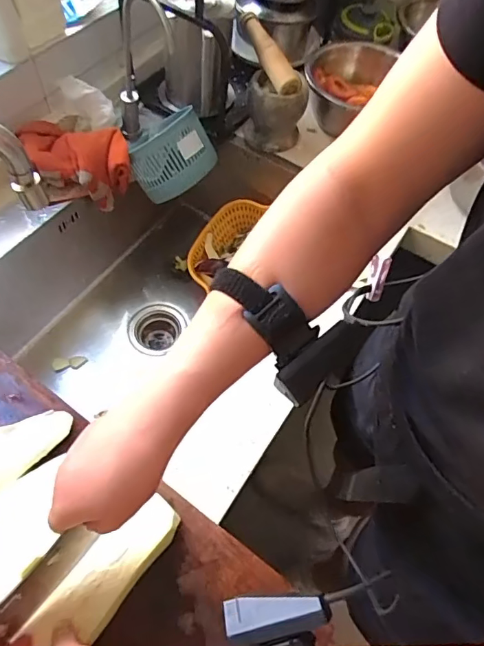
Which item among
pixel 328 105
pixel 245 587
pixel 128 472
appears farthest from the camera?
pixel 328 105

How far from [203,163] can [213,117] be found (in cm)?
13.0

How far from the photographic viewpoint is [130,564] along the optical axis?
0.45 metres

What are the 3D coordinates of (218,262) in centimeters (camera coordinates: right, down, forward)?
(-5.0, -12.0, 89.6)

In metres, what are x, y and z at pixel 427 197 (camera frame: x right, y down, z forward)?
(0.128, -0.089, 0.334)

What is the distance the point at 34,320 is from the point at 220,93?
1.681 feet

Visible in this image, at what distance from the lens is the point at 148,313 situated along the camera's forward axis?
893mm

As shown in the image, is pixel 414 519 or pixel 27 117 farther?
pixel 27 117

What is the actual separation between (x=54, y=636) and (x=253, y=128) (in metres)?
0.78

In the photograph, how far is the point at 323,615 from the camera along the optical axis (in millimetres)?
305

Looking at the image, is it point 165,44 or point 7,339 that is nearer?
point 7,339

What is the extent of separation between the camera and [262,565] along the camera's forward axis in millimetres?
482

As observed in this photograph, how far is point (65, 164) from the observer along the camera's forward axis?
2.332ft

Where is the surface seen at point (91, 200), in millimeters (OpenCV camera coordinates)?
(-253, -204, 751)

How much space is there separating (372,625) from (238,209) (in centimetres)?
71.2

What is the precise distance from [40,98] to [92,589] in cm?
70.2

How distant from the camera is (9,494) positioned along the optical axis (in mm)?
466

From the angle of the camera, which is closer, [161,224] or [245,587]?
[245,587]

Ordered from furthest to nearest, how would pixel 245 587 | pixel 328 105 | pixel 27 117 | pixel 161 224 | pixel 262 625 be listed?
pixel 161 224
pixel 328 105
pixel 27 117
pixel 245 587
pixel 262 625

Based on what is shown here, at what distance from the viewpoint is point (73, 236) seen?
2.546 ft

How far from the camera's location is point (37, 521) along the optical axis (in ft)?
1.52

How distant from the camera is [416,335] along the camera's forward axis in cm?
34.1

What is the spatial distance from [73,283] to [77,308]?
5.1cm
